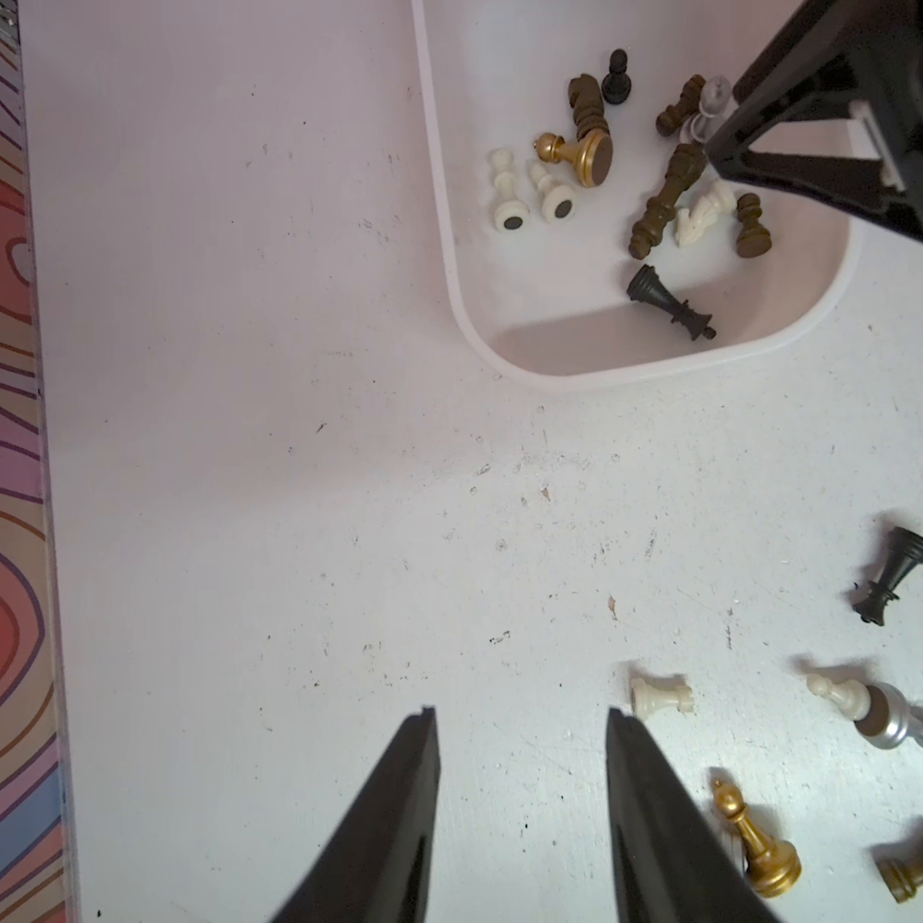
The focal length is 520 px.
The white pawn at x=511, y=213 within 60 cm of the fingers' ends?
yes

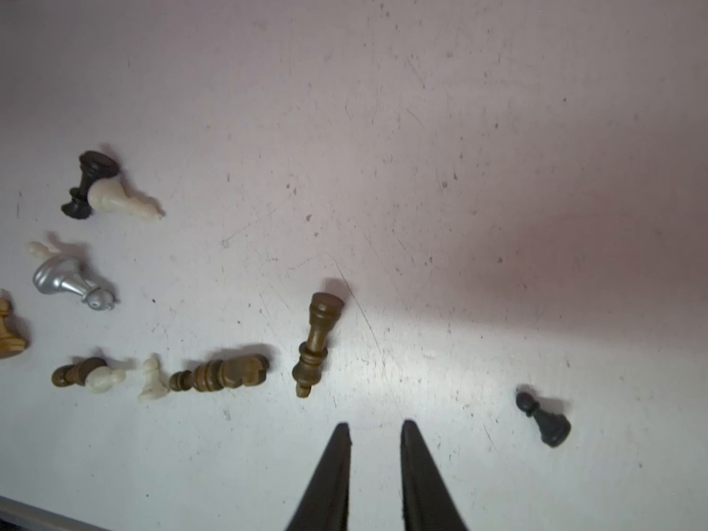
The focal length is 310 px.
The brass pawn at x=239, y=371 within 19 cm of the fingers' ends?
yes

